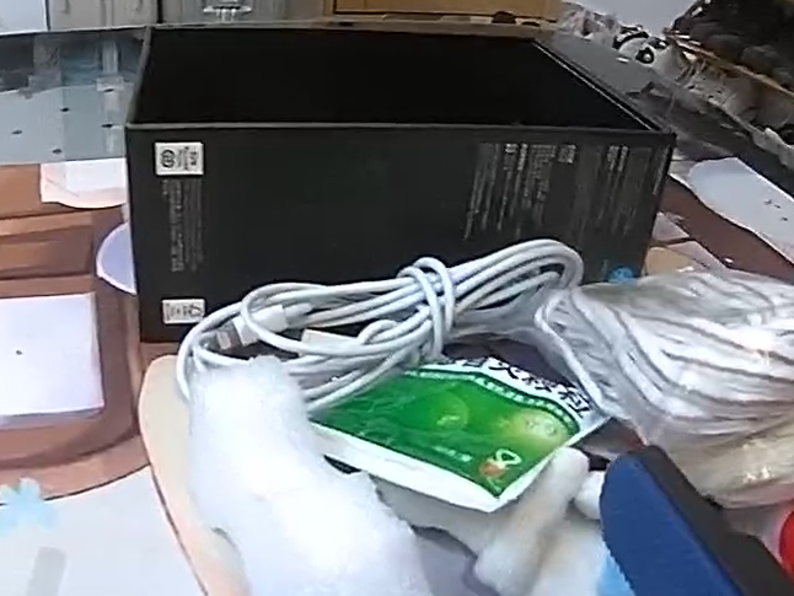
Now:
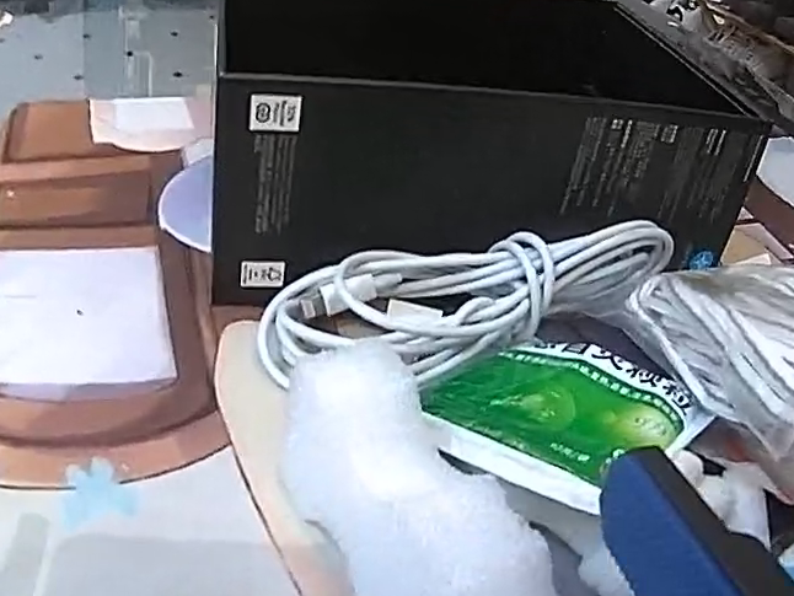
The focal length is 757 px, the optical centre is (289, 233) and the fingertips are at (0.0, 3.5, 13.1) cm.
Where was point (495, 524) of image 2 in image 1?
[375, 524]
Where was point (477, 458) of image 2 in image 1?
[368, 465]
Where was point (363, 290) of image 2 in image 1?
[274, 321]
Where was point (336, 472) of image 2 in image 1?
[229, 479]
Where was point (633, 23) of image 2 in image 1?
[548, 55]
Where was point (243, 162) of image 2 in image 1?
[154, 206]
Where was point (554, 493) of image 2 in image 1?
[446, 495]
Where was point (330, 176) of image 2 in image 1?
[238, 215]
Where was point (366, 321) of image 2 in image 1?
[278, 349]
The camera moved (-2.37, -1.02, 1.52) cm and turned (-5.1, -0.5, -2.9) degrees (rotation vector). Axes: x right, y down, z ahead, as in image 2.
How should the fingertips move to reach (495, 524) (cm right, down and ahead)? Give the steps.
In image 1: (375, 524)
Lens distortion: too large to triangulate
Depth by eye ≈ 12.3 cm
Right of the camera ≈ 3.6 cm
Down from the camera ≈ 5.1 cm
From the fingertips = (right, down, depth) − fingertips = (3.6, 5.1, 12.3) − (0.0, 3.5, 13.1) = (3.6, 1.6, -0.8) cm
Between the fingers? maybe
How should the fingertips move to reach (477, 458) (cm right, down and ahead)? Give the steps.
In image 1: (368, 465)
Lens distortion: small
With the camera's turn undone = (368, 465) rotated by (5.1, 0.5, 2.9) degrees = (363, 397)
Parallax in x = 363 − 477 = -114 px
Pixels from centre = 363 − 289 = 74 px
Depth = (focal length × move right − pixels from centre × move ahead) / parallax = (757 × (-2.37) − 74 × 1.52) / (-114) = (-1794.09 − 112.48) / (-114) = -1906.57 / (-114) = 16.7 cm
Right of the camera ≈ 4.4 cm
Down from the camera ≈ 5.2 cm
From the fingertips = (right, down, depth) − fingertips = (4.4, 5.2, 16.7) − (0.0, 3.5, 13.1) = (4.4, 1.7, 3.6) cm
Between the fingers? no
